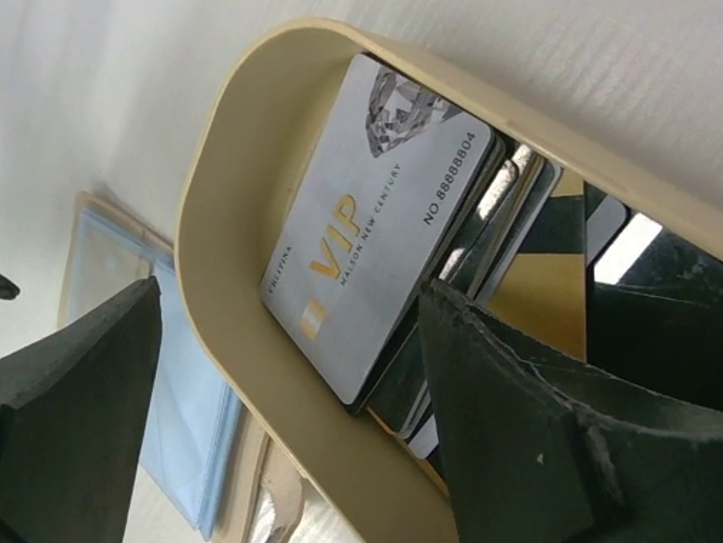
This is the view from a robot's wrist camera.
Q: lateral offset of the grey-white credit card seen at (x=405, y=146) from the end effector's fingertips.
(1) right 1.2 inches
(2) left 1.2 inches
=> 1
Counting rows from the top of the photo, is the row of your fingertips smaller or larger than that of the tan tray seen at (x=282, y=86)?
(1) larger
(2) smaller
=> 1
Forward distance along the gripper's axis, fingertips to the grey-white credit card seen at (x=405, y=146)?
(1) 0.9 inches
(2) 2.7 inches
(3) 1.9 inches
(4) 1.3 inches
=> 4
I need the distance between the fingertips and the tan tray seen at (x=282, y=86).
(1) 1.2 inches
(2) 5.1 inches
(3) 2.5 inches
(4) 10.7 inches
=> 3
